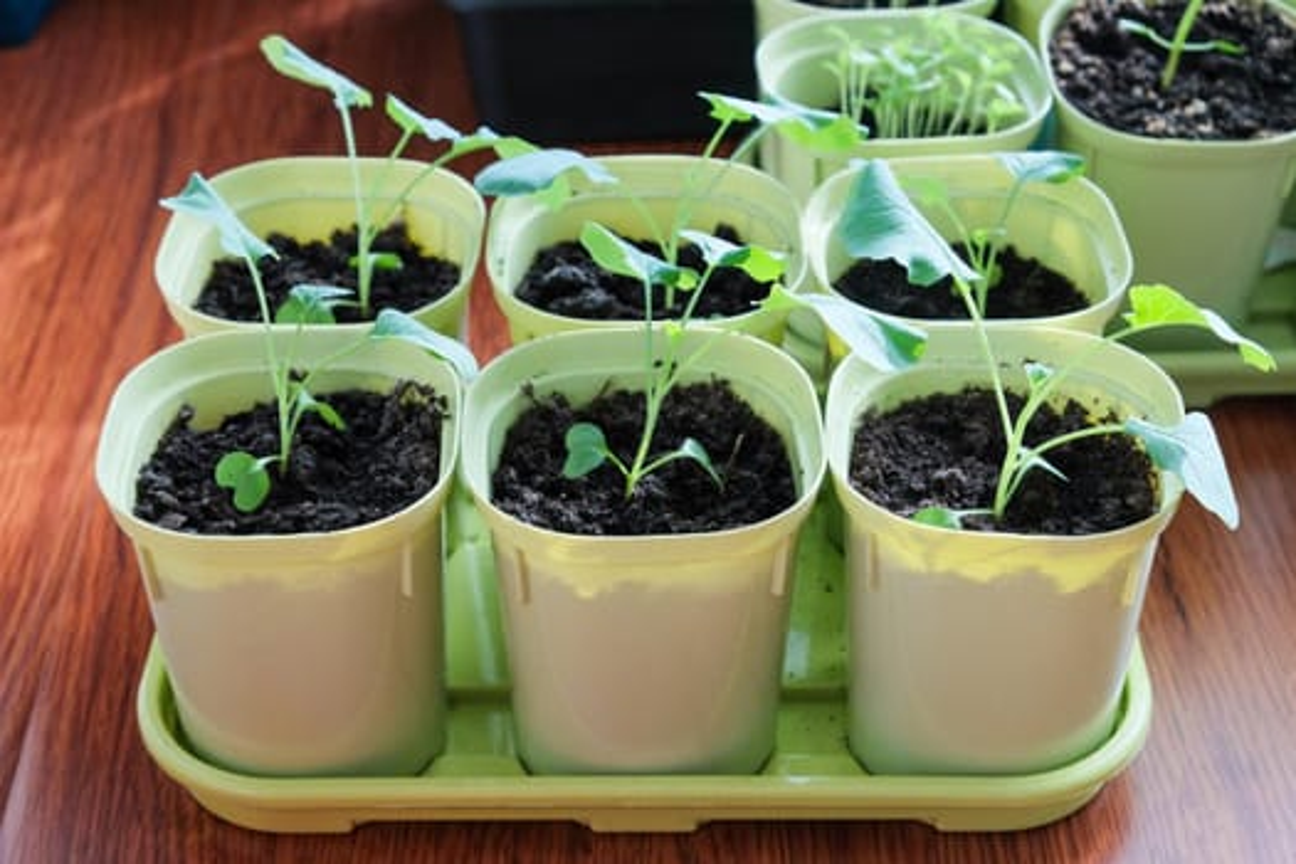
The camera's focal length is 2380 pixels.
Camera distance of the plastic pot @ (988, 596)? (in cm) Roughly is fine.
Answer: 55 centimeters
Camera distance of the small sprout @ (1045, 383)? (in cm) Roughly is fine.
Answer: 57 centimeters
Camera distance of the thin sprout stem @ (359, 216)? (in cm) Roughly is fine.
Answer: 66 centimeters
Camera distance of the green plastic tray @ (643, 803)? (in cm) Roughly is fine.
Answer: 59 centimeters
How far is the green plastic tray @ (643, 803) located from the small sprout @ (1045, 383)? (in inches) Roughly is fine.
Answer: 6 inches
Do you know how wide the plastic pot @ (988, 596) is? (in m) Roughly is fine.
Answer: 0.07 meters
